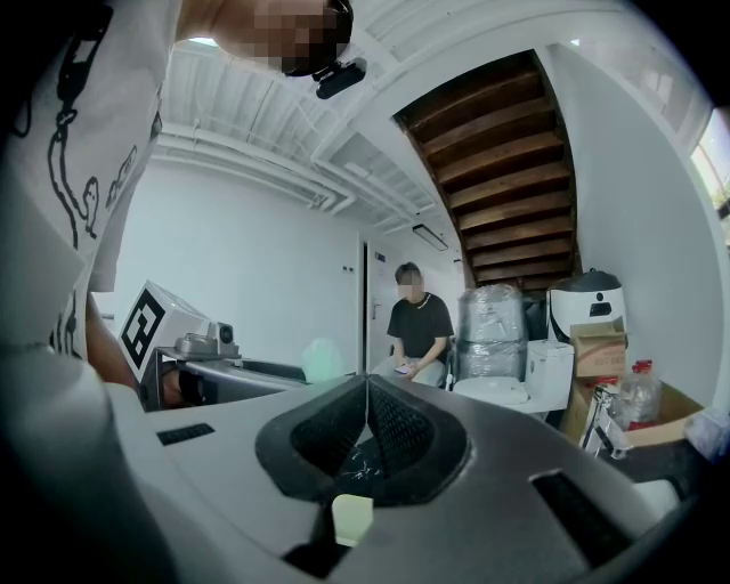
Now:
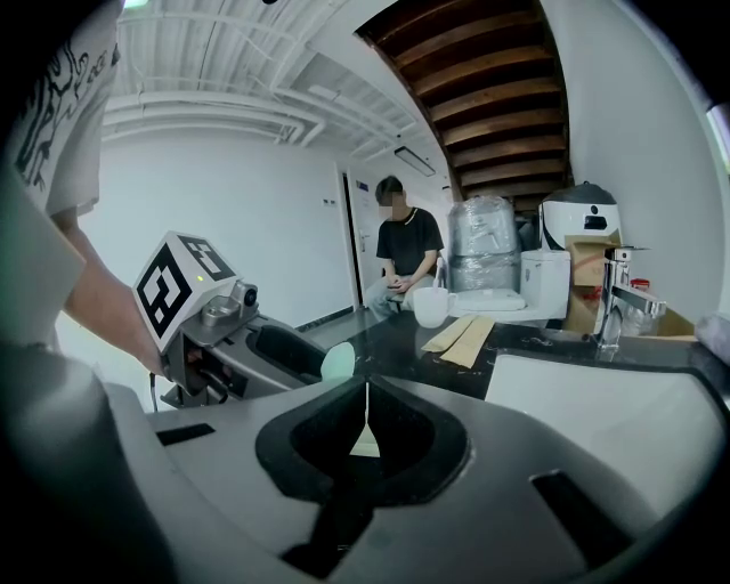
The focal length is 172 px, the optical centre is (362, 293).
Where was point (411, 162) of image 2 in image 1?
[427, 238]
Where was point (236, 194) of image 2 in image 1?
[264, 248]
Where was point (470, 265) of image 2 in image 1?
[478, 351]
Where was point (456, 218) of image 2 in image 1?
[467, 304]
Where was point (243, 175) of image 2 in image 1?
[274, 232]
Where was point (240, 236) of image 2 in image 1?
[260, 289]
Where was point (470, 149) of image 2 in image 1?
[483, 233]
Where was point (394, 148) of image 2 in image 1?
[412, 225]
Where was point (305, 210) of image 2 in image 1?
[324, 274]
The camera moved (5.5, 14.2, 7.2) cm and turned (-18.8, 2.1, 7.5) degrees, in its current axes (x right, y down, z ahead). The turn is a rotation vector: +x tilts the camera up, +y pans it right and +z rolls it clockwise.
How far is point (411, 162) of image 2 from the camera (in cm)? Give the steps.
In image 1: (427, 238)
Lens distortion: too large to triangulate
Depth by eye: about 237.2 cm
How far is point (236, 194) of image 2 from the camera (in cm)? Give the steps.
In image 1: (264, 248)
Lens distortion: too large to triangulate
Depth by eye: about 137.4 cm
